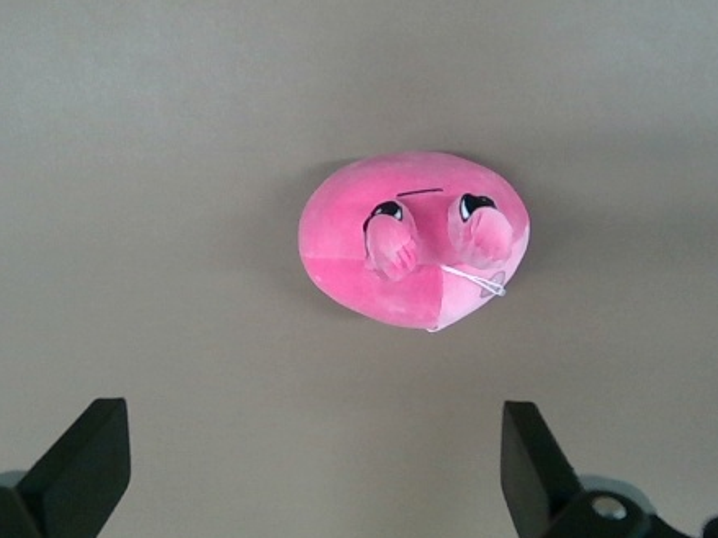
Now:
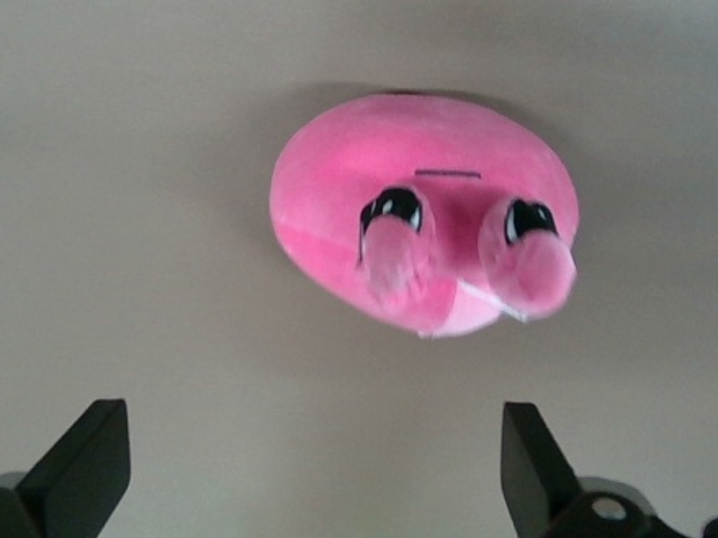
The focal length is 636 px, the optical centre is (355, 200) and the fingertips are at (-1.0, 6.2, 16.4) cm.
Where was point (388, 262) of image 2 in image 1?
[383, 241]
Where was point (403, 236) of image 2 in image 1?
[390, 222]
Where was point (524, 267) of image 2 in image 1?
[476, 232]
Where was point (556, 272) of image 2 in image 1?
[500, 228]
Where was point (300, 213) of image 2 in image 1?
[322, 246]
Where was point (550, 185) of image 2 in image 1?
[497, 193]
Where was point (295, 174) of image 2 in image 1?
[314, 219]
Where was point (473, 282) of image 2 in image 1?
[452, 264]
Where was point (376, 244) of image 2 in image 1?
[374, 234]
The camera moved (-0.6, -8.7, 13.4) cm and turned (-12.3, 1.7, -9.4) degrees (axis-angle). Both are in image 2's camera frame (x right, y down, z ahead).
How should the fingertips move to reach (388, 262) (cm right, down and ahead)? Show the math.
Match in image 1: (383, 241)
Lens distortion: small
Corrected for the turn = (383, 241) rotated by (12.3, -1.7, 9.4) degrees = (368, 107)
Disparity in y = 107 - 262 = -155 px
Pixels from centre = 107 - 200 = -93 px
Depth = (focal length × move down - pixels from centre × move ahead) / disparity = (636 × (-8.7) - (-93) × 13.4) / (-155) = (-5533.2 - (-1246.2)) / (-155) = -4287 / (-155) = 27.7 cm
Right of the camera = (x - centre x) × depth / focal length = (388 - 355) × 27.7 / 636 = 1.4 cm
Down from the camera = (y - centre y) × depth / focal length = (262 - 200) × 27.7 / 636 = 2.7 cm
Offset = (right, down, depth) - fingertips = (1.4, 2.7, 27.7) - (-1.0, 6.2, 16.4) = (2.4, -3.5, 11.3) cm
If I closed now, would that point be between the fingertips? no
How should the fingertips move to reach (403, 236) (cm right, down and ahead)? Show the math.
Match in image 1: (390, 222)
Lens distortion: small
Corrected for the turn = (390, 222) rotated by (12.3, -1.7, 9.4) degrees = (379, 89)
Disparity in y = 89 - 236 = -147 px
Pixels from centre = 89 - 200 = -111 px
Depth = (focal length × move down - pixels from centre × move ahead) / disparity = (636 × (-8.7) - (-111) × 13.4) / (-147) = (-5533.2 - (-1487.4)) / (-147) = -4045.8 / (-147) = 27.5 cm
Right of the camera = (x - centre x) × depth / focal length = (403 - 355) × 27.5 / 636 = 2.1 cm
Down from the camera = (y - centre y) × depth / focal length = (236 - 200) × 27.5 / 636 = 1.6 cm
Offset = (right, down, depth) - fingertips = (2.1, 1.6, 27.5) - (-1.0, 6.2, 16.4) = (3.1, -4.6, 11.1) cm
If I closed now, would that point be between the fingertips? no
